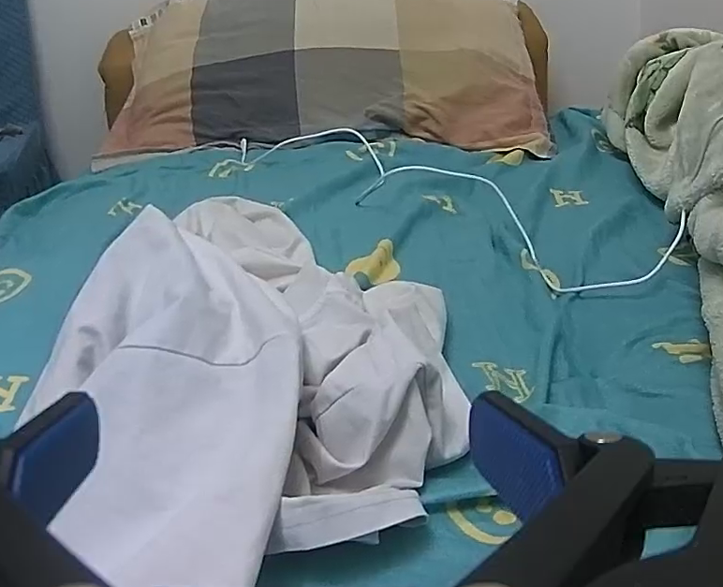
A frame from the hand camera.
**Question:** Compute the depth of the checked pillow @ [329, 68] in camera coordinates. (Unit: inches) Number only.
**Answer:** 42.8

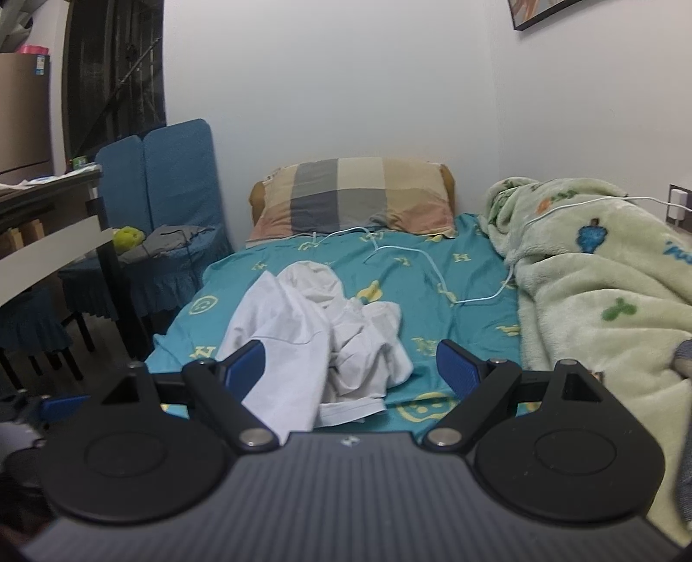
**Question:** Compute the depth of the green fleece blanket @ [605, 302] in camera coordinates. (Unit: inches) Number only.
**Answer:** 10.8

